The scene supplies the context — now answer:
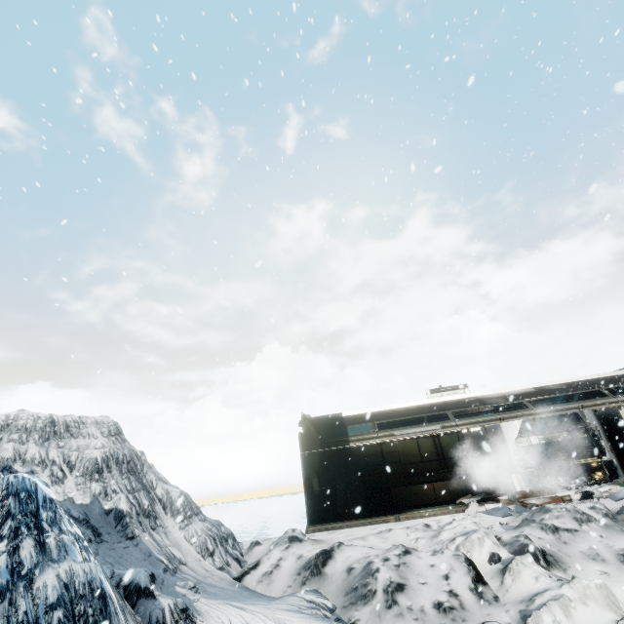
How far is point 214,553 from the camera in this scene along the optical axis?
29.0ft

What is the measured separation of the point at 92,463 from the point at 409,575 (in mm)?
8642

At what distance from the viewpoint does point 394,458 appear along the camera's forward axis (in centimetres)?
1352

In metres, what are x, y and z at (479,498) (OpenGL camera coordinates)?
(6.50, -7.26, -12.12)

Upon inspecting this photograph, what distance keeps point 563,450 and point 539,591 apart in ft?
59.1

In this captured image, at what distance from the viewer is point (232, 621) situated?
19.4ft

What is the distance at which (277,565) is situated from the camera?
8.95m

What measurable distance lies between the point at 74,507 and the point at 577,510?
13450 mm

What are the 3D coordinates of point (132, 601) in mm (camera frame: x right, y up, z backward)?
(-3049, -4901, -5289)

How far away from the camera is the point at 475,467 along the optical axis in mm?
13258

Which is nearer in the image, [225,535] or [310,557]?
[310,557]

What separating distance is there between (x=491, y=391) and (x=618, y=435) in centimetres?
509

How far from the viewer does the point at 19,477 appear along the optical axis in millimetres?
5398

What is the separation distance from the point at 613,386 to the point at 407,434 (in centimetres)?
1018

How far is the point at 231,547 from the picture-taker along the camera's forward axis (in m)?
9.95

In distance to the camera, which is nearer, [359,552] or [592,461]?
[359,552]

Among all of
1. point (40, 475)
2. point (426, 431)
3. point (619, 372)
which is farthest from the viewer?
point (619, 372)

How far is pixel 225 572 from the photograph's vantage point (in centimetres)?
851

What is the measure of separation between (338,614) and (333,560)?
69.6 inches

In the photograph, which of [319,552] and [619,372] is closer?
[319,552]

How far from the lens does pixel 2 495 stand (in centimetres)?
506

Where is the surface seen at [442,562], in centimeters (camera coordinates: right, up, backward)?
(319, -613, -765)

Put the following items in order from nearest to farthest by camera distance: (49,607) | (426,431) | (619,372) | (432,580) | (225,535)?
(49,607), (432,580), (225,535), (426,431), (619,372)
